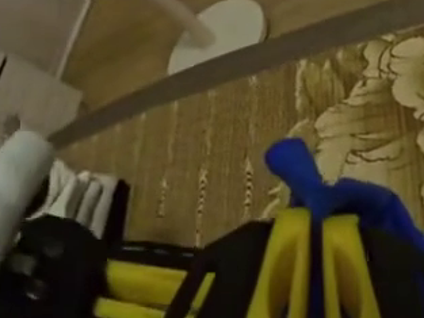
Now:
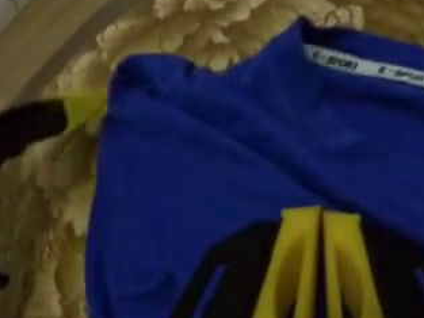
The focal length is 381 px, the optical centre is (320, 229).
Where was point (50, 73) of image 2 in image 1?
[348, 33]
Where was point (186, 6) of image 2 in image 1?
out of view
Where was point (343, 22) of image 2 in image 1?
out of view
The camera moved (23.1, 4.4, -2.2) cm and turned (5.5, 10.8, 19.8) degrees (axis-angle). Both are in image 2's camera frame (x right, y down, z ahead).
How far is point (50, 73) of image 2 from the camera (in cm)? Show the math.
In image 1: (348, 33)
Lens distortion: too large to triangulate
Depth by eye ≈ 37.6 cm
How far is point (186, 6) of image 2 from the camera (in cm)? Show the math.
In image 1: out of view, so can't triangulate
Depth by eye ≈ 31.7 cm
